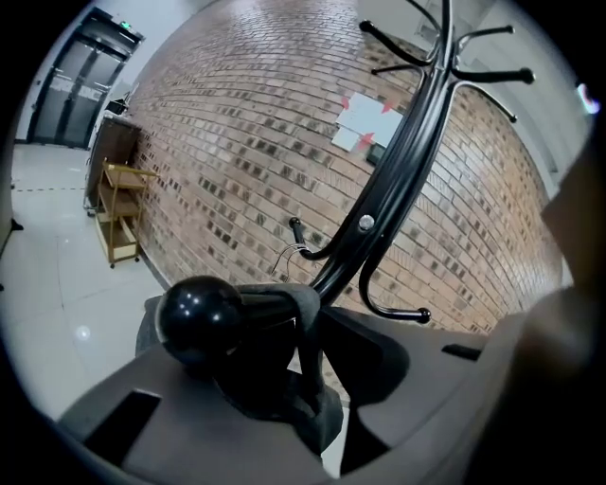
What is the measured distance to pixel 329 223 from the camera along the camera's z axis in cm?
57.0

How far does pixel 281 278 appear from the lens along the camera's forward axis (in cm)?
64.1

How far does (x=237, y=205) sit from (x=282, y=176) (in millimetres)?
256

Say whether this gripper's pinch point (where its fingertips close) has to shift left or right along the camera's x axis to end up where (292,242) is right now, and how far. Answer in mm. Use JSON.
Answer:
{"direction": "left", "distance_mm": 60}

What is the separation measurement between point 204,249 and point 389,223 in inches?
34.03

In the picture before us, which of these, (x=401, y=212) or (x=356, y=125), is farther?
(x=356, y=125)

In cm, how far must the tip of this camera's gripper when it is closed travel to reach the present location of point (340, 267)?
4.1

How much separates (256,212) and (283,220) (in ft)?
0.447

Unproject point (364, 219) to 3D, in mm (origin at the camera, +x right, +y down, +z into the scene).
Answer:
(55, -20, 125)

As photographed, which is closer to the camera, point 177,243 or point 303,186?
point 303,186

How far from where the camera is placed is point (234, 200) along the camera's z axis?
63.2cm

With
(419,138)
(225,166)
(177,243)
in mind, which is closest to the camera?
(419,138)

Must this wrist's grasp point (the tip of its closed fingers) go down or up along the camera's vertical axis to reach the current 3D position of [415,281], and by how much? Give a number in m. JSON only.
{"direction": "down", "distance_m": 0.129}

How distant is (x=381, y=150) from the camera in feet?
1.577

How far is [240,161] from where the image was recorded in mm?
602

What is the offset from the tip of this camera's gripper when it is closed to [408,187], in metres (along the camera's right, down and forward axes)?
(0.084, -0.101, -0.005)

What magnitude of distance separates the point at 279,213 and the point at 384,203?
52.8 cm

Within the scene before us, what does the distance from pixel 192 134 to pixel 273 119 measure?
0.569m

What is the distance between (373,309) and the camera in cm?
13.9

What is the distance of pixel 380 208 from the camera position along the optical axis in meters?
0.113

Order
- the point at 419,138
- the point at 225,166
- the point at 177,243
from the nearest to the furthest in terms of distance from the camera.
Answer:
the point at 419,138 < the point at 225,166 < the point at 177,243

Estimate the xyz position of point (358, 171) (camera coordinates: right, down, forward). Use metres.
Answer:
(0.216, -0.277, 0.519)

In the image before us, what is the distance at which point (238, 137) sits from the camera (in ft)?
1.927

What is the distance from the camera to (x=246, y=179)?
0.608 m

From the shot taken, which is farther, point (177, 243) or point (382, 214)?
point (177, 243)

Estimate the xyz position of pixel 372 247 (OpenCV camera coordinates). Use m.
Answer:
(0.063, 0.006, 0.124)

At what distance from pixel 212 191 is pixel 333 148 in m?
0.626
